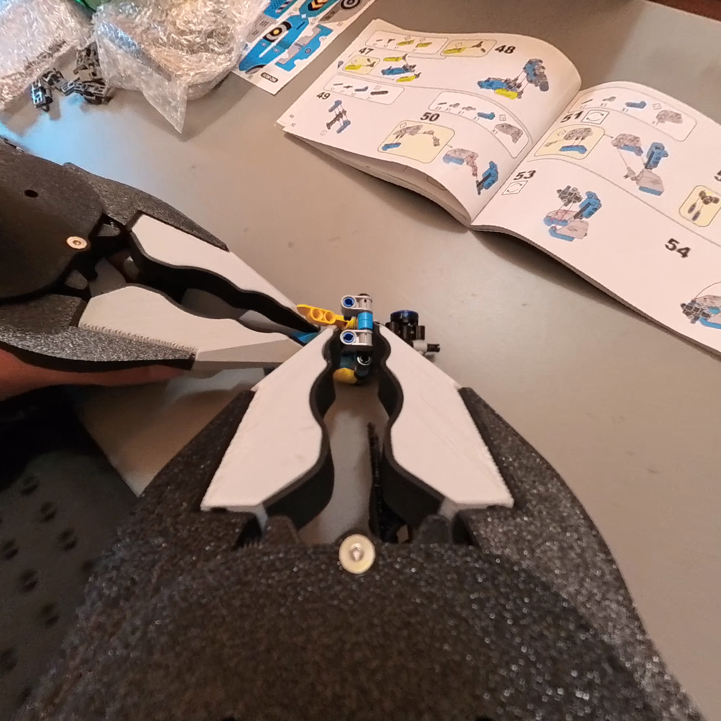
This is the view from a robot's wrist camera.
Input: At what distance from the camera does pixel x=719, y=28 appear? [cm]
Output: 20.5 cm.
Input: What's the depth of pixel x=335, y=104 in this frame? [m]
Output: 0.235 m.
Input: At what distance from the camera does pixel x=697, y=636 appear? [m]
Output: 0.127 m.
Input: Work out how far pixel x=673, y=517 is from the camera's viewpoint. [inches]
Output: 5.5 in.
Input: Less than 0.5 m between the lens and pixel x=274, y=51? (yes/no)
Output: Yes.
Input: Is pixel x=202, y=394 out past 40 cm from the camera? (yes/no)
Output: No.
